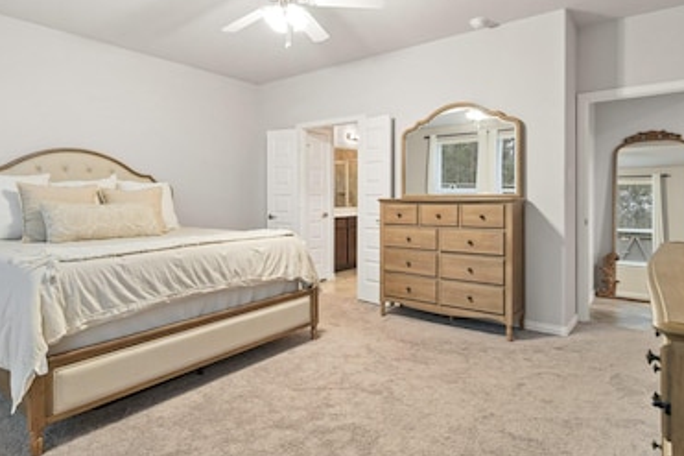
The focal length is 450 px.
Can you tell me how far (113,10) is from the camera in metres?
3.31

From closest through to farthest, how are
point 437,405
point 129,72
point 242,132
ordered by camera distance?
point 437,405 < point 129,72 < point 242,132

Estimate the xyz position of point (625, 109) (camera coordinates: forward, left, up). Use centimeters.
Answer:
(483, -300, 129)

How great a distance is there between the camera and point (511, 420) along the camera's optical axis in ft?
7.91

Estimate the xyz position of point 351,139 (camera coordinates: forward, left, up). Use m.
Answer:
(6.75, -0.12, 1.40)

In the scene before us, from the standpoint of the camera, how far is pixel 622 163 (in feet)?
16.6

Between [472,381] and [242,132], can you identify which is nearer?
[472,381]

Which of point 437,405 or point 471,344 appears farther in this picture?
point 471,344

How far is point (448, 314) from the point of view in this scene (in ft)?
12.9

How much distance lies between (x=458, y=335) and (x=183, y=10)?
339cm

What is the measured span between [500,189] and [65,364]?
11.3 feet

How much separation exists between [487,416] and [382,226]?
2.08 metres

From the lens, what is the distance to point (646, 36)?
11.9 feet

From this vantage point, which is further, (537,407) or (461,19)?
(461,19)

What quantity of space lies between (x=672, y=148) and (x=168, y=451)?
5.26 m

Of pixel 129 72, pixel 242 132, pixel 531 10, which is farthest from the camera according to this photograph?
pixel 242 132

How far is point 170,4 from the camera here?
127 inches

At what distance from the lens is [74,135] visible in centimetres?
395

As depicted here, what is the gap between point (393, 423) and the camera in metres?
2.34

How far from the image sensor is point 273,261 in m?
3.16

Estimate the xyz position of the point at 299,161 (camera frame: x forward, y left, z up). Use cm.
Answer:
(535, 53, 84)

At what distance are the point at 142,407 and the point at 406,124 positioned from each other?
3339 millimetres

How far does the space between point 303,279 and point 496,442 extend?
5.53 feet
